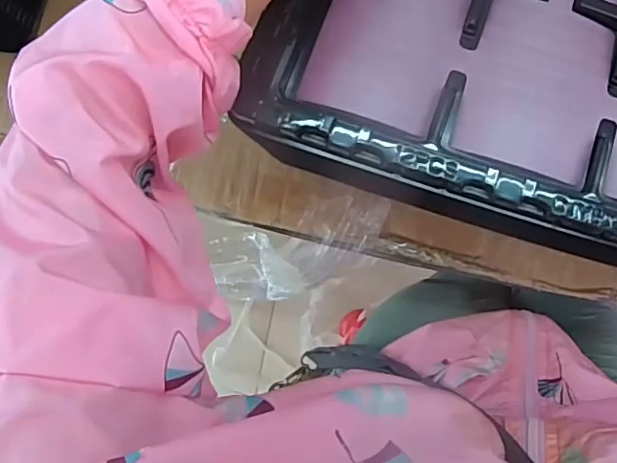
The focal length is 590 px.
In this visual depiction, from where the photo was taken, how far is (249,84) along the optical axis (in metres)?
0.285

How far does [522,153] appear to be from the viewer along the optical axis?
27.1 cm

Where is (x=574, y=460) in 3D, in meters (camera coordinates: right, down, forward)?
(0.133, 0.128, 0.275)

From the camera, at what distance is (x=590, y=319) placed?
52.9 cm

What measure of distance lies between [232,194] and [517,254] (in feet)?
0.674

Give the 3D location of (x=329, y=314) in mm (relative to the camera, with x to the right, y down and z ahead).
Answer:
(38, 162, 1151)

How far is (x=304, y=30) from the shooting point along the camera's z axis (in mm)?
287

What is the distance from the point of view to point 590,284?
0.378 meters

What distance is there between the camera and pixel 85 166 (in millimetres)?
218

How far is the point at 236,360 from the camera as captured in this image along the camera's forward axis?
46.08 inches

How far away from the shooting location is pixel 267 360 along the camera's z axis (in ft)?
3.862

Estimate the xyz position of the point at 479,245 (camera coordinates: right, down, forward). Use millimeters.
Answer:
(115, 10, 389)

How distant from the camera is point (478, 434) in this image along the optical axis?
0.278 m
